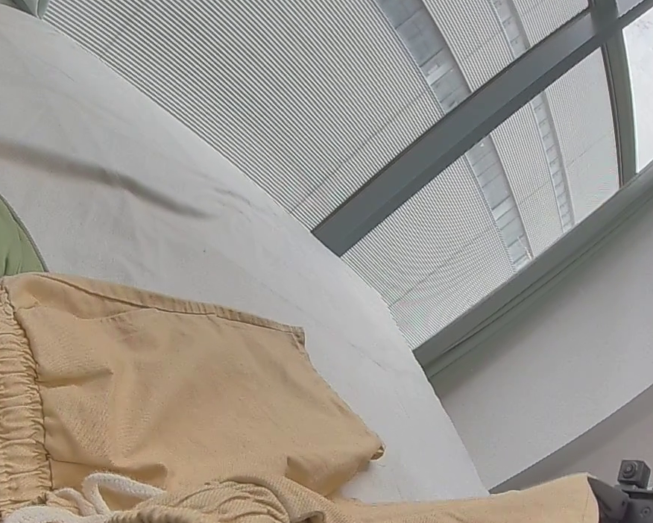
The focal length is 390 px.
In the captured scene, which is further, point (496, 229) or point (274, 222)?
point (496, 229)

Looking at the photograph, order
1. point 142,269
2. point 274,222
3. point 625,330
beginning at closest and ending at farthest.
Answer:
point 142,269
point 274,222
point 625,330

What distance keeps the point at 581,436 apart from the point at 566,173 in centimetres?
130.0

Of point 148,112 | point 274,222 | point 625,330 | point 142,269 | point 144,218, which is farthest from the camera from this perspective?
point 625,330

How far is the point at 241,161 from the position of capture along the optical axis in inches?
52.26

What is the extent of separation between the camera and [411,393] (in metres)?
1.00

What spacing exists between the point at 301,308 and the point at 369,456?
0.34 metres

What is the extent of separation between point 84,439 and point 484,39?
1741mm

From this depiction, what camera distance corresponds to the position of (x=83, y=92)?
610 millimetres

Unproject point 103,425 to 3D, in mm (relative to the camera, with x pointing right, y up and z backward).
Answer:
(-119, -84, -172)

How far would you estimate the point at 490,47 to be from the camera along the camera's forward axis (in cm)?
144.6

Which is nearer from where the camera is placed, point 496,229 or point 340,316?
point 340,316

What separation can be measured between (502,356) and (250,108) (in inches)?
69.83

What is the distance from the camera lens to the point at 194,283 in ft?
1.47

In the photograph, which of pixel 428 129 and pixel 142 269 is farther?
pixel 428 129

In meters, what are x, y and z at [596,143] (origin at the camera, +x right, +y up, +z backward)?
(1.347, 0.650, -1.792)

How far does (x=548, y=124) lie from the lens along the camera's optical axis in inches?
63.48

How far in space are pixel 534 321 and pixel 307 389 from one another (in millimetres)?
1983

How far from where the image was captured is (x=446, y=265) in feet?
6.27

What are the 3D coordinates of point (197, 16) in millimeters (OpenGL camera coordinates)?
(-326, 702, -997)

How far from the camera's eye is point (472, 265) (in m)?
1.97

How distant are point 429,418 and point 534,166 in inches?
51.97

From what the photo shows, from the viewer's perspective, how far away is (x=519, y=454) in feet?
5.77
